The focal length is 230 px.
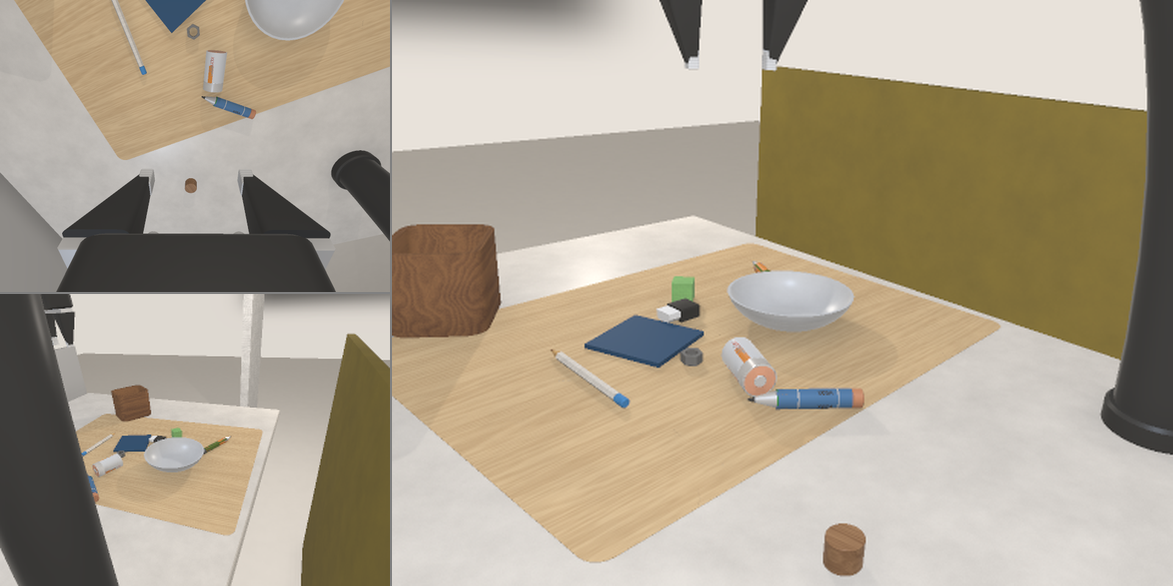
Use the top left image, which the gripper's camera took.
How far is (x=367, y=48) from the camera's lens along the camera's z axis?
0.377 meters

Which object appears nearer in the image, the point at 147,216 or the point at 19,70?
the point at 19,70

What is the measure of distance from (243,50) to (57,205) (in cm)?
52.9

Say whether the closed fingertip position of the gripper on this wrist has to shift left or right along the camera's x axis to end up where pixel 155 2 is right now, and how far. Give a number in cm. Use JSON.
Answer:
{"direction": "left", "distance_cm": 5.9}

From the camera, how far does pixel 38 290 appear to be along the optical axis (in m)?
0.527

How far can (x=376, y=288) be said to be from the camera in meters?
1.804

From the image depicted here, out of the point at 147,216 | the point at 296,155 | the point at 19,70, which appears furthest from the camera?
the point at 147,216

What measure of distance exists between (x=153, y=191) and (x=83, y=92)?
9.88 inches

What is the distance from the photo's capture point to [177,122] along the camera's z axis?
44.1cm

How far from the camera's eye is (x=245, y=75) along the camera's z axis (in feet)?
1.307

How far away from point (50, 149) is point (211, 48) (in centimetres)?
37.5

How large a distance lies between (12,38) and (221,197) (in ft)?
1.593

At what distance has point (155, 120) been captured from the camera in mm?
440

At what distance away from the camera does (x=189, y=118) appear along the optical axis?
43.8 centimetres

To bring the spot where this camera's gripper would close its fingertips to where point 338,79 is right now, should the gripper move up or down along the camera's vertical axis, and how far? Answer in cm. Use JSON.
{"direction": "up", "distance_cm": 13.5}

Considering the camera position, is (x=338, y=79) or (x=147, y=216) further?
(x=147, y=216)

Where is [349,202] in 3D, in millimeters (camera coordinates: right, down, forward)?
(361, 132, 540)

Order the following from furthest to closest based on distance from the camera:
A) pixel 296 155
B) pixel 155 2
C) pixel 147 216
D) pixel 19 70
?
pixel 147 216
pixel 296 155
pixel 19 70
pixel 155 2

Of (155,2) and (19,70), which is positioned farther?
(19,70)

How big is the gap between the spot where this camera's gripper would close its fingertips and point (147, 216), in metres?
0.452

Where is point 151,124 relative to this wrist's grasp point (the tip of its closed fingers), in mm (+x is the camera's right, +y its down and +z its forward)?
(-84, -60, 291)

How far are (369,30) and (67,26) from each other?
475 mm

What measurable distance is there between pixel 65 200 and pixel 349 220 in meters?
0.687

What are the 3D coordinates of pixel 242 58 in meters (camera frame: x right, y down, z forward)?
(0.080, -0.146, 0.385)

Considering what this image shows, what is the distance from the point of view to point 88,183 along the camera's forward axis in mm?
515

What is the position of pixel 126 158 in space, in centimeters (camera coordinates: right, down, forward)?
(-14.3, 2.6, 48.1)

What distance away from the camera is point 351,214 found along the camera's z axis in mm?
559
